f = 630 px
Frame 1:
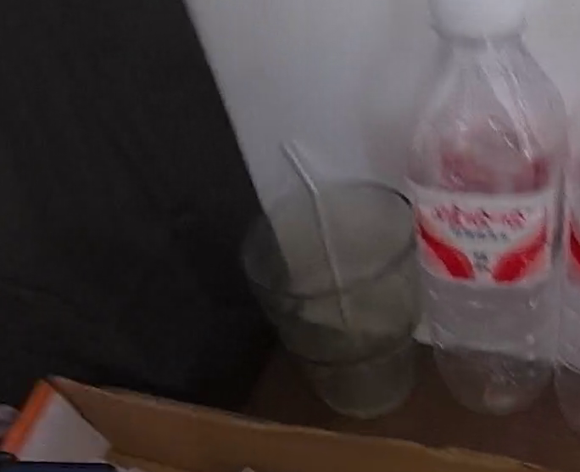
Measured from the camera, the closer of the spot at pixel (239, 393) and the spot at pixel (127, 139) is the spot at pixel (127, 139).
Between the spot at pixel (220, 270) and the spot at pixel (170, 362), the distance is 60 millimeters.
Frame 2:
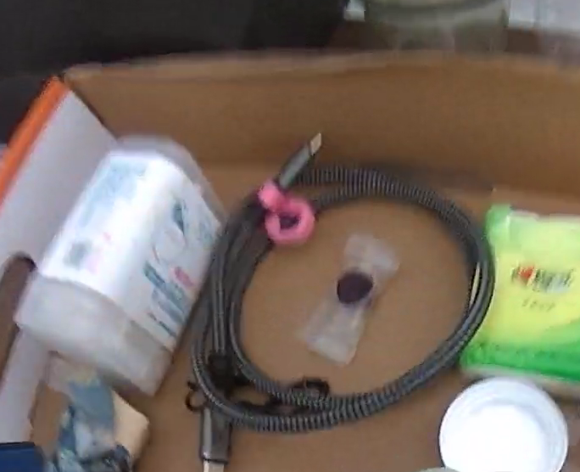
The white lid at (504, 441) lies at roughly 185 millimeters from the camera.
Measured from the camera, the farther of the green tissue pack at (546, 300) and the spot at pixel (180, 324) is the spot at pixel (180, 324).
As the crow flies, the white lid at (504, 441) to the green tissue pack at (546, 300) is 51 millimeters.
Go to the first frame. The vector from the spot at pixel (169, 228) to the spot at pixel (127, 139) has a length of 52 millimeters.
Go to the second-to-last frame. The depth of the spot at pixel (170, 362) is 309 millimeters.
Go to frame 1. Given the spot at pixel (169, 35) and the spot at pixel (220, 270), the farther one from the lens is the spot at pixel (220, 270).
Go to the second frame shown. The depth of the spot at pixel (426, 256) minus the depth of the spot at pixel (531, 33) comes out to -49 millimeters.
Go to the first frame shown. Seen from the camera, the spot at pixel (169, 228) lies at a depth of 304 millimeters.
